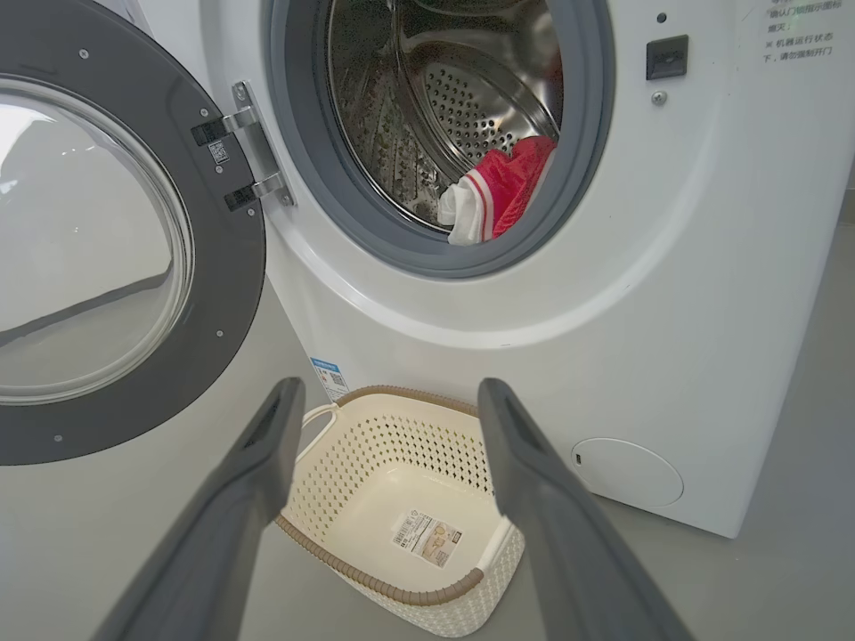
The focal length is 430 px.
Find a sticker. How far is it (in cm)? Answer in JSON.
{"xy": [427, 537], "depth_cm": 51.6}
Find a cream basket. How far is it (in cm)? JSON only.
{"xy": [391, 470], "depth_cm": 61.4}
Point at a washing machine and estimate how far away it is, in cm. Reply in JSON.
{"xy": [331, 114], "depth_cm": 46.8}
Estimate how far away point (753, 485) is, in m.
0.351
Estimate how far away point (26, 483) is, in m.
0.845
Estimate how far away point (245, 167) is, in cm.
45.1
